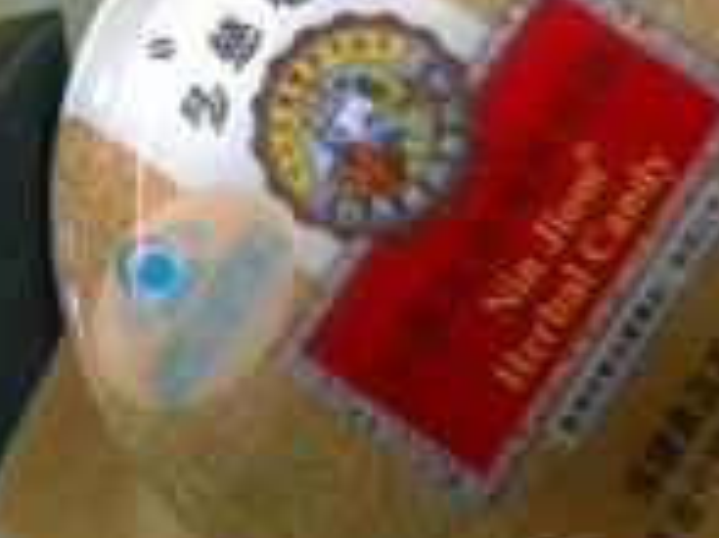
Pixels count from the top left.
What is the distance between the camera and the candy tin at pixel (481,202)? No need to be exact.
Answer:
The camera is 80 millimetres from the candy tin at pixel (481,202).
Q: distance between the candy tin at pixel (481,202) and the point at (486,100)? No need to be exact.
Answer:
It's about 8 millimetres.
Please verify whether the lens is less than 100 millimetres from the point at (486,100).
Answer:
yep
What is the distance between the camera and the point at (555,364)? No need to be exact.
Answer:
The point at (555,364) sits about 83 millimetres away.
